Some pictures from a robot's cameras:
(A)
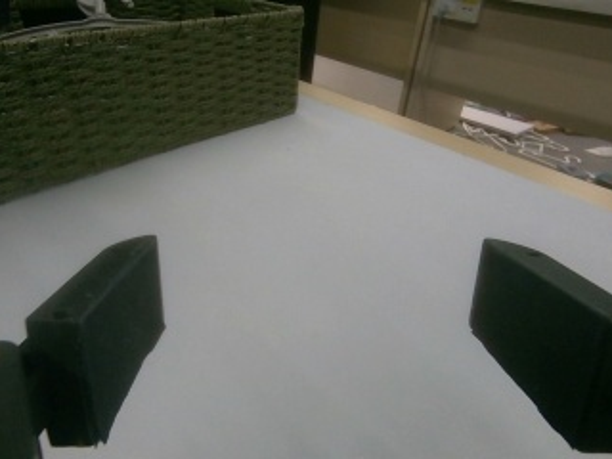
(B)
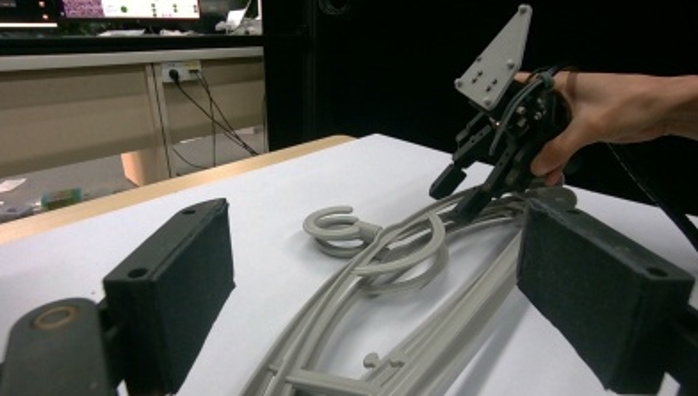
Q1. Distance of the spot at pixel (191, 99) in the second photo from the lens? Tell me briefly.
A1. Around 169.8 cm.

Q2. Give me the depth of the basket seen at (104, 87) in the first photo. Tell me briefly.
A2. Depth: 34.3 cm.

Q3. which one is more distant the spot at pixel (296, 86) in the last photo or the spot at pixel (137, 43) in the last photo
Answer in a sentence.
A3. The spot at pixel (296, 86) in the last photo lies farther out.

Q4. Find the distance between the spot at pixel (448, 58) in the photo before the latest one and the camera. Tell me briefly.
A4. About 166.1 cm from the camera.

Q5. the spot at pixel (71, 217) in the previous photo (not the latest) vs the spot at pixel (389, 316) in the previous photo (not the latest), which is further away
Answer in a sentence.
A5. The spot at pixel (71, 217) in the previous photo (not the latest) is the more distant one.

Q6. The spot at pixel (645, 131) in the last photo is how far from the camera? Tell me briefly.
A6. Depth: 32.2 cm.

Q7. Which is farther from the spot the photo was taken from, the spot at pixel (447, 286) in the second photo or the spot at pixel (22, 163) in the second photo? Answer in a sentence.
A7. That would be the spot at pixel (22, 163) in the second photo.

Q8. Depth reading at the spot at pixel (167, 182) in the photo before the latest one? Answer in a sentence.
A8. The camera is 37.1 cm from the spot at pixel (167, 182) in the photo before the latest one.

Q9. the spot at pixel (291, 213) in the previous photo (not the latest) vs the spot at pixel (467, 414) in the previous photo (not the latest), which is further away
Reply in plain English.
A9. Probably the spot at pixel (291, 213) in the previous photo (not the latest).

